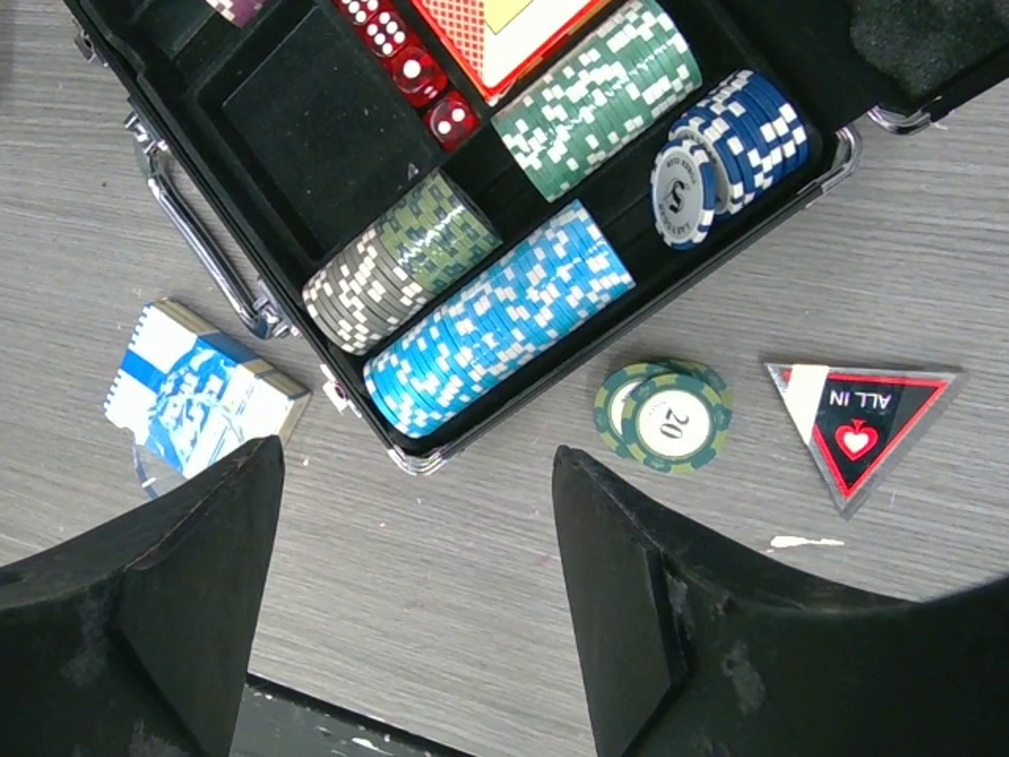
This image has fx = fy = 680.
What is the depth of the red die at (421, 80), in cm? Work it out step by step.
Physical span ≈ 2.3 cm
Edge pixels: (400, 52), (435, 98)
Span in pixels = √((435 − 400)² + (98 − 52)²) = 58 px
Distance = focal length × physical span / span in pixels = 680 × 2.3 / 58 = 27.0 cm
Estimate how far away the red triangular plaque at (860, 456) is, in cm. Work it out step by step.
Physical span ≈ 5.7 cm
Edge pixels: (858, 509), (864, 370)
Span in pixels = √((864 − 858)² + (509 − 370)²) = 139 px
Distance = focal length × physical span / span in pixels = 680 × 5.7 / 139 = 27.9 cm
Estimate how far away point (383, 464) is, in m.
0.333
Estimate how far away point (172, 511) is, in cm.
10.0
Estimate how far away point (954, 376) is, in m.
0.253
